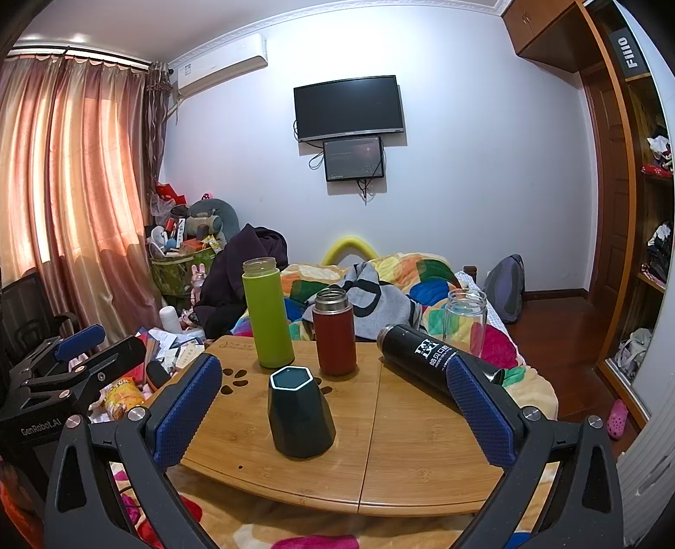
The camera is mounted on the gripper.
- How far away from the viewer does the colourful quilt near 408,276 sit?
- approximately 1039 mm
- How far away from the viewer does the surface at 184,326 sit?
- approximately 1110 mm
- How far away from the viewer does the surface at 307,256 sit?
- approximately 2063 mm
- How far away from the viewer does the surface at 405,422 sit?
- approximately 286 mm
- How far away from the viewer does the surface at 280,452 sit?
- approximately 249 mm
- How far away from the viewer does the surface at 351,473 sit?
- approximately 218 mm
